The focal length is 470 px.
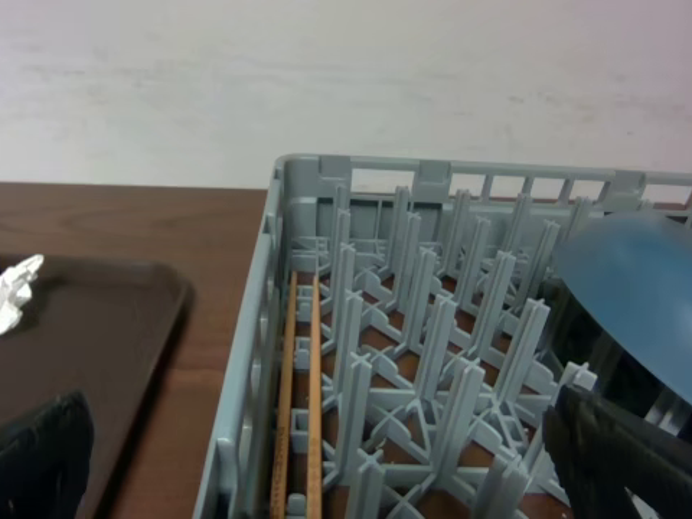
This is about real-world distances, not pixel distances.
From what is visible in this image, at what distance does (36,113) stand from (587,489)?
2.090 feet

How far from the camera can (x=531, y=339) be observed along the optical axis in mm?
280

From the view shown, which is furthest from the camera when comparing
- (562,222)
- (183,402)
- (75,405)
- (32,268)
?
(562,222)

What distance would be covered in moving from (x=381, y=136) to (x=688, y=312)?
413 millimetres

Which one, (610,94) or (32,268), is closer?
(32,268)

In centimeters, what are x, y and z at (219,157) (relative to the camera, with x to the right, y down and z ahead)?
(-15.9, -12.7, 57.6)

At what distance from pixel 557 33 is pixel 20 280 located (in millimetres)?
602

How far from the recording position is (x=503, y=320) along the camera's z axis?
37.7cm

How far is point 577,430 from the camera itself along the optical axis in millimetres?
83

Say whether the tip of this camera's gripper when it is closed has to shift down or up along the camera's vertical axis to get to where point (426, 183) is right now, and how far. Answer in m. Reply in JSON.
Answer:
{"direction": "up", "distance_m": 0.108}

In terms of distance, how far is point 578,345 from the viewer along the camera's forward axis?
0.350m

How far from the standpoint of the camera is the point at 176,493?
0.808ft

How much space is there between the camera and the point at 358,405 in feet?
0.754

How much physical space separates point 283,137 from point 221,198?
0.107 m

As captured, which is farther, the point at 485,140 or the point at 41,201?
the point at 485,140

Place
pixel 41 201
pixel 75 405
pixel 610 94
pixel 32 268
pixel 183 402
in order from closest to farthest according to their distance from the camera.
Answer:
pixel 75 405 → pixel 183 402 → pixel 32 268 → pixel 41 201 → pixel 610 94

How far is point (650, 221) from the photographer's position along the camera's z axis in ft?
0.990

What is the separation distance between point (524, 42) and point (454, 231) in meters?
0.275

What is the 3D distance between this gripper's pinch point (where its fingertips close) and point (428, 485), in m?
0.186

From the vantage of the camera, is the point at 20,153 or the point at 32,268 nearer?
the point at 32,268

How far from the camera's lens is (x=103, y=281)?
15.74 inches

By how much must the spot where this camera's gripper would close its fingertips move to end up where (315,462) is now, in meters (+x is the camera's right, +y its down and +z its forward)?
(-0.010, 0.074, 0.154)

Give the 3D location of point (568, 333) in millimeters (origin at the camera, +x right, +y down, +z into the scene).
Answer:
(160, 54, 350)

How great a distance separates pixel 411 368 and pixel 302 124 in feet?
1.147

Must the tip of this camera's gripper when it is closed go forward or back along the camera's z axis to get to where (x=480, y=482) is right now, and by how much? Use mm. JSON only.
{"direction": "forward", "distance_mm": 165}

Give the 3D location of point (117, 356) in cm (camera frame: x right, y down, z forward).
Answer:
(-16.6, 7.1, 32.7)

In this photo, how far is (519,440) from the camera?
285mm
